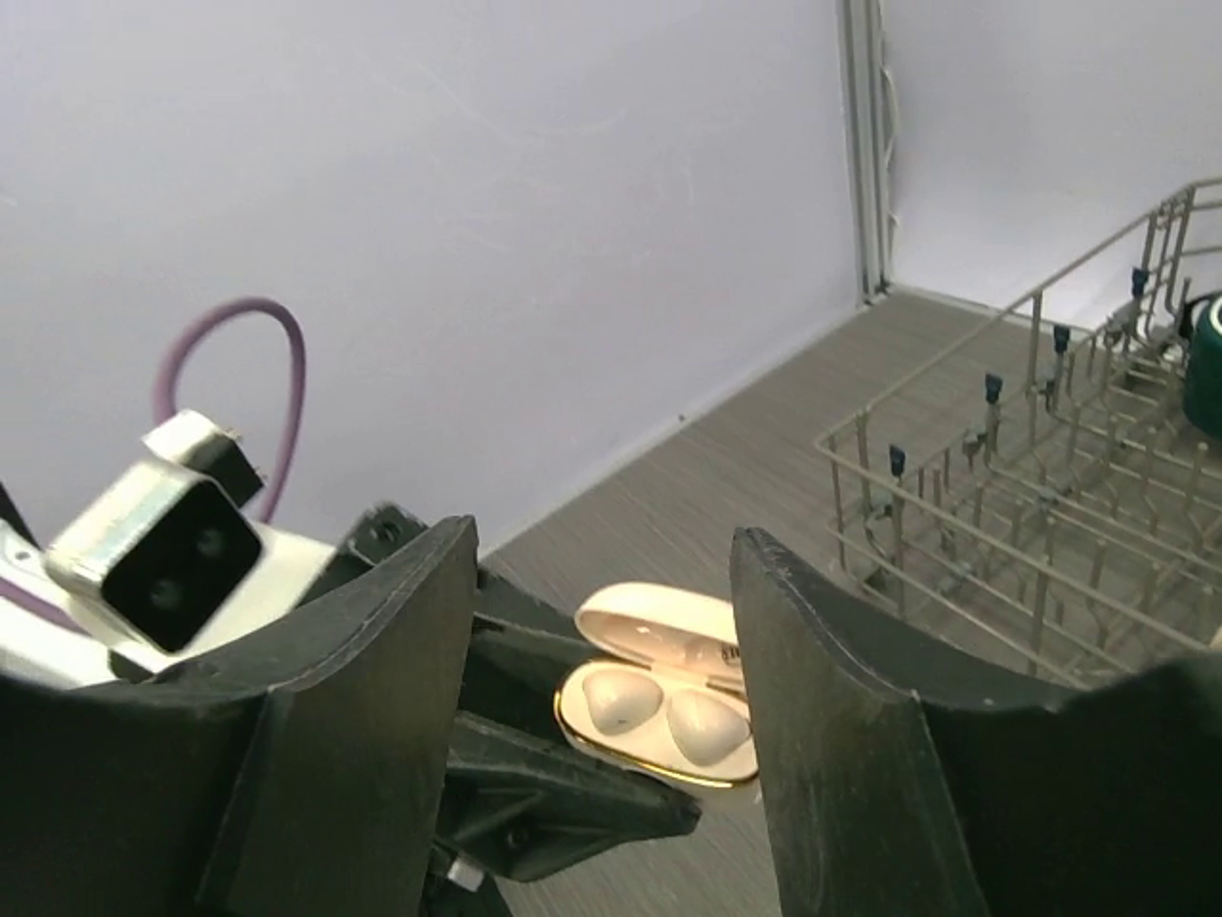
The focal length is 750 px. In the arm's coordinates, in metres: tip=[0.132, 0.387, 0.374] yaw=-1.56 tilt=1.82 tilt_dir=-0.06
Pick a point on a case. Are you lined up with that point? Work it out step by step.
Case: pixel (661, 755)
Where the gripper would land if lowered straight down: (655, 688)
Offset right in the picture ≈ 0.000 m
Offset up in the picture ≈ -0.014 m
Picture right, in the arm's axes = (cos(yaw), sin(yaw)) = (cos(-1.56), sin(-1.56)) = (0.011, -1.000)
Picture up, in the arm's axes = (-sin(yaw), cos(yaw)) = (1.000, 0.011)
Move = offset right × picture right + offset up × picture up = 0.000 × (0.011, -1.000) + (-0.014) × (1.000, 0.011) = (-0.014, 0.000) m
Target = tip + move = (0.132, 0.387) + (-0.014, 0.000) = (0.118, 0.387) m
Distance to move = √((-0.014)² + 0.000²) = 0.014 m
Lined up (within 0.02 m)? 0.014 < 0.02, so yes
